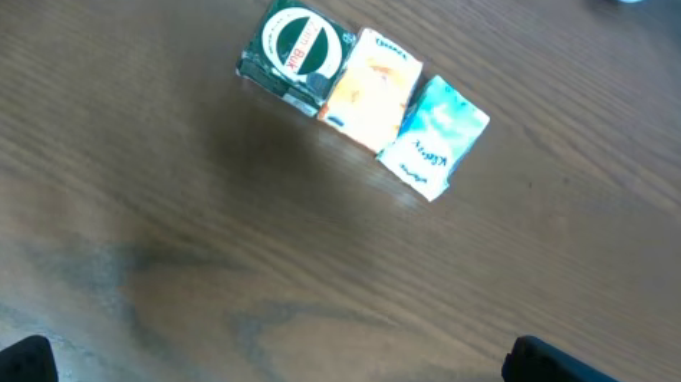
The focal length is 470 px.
Query: The green packet @ (x=296, y=50) width? Reply in plain English.
Result: The green packet @ (x=296, y=50): about 6.0 centimetres.
Query: Give the depth of the green packet @ (x=296, y=50) relative to the camera. Reply in plain English.
Result: Close to 30.6 centimetres.
